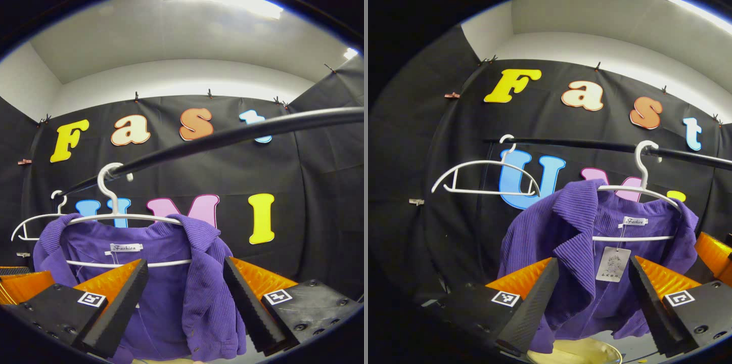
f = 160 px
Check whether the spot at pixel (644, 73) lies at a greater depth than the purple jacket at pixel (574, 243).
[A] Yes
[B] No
A
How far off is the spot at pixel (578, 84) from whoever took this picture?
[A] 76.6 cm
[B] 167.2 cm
A
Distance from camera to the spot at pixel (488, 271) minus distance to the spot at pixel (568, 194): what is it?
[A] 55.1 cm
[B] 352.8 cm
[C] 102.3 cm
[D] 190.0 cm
A
